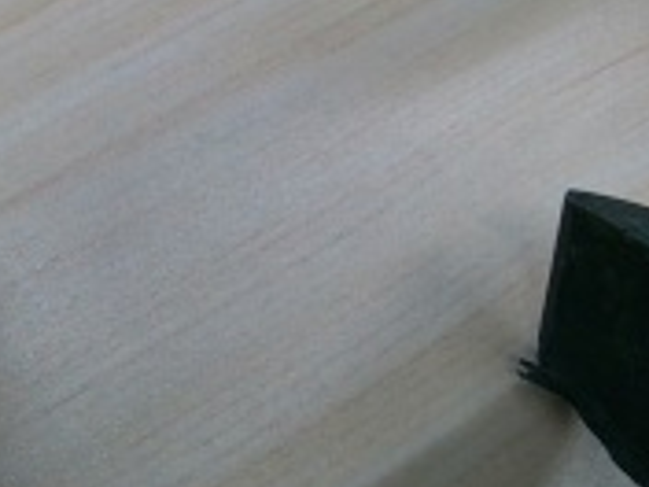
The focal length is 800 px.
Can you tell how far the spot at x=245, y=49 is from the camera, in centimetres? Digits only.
12.5
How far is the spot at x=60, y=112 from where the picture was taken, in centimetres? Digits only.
11.5
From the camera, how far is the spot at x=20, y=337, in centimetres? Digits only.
10.1
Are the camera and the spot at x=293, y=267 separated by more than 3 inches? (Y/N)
Y.
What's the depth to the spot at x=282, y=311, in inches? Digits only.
4.3
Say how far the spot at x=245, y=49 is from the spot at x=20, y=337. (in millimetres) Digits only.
57
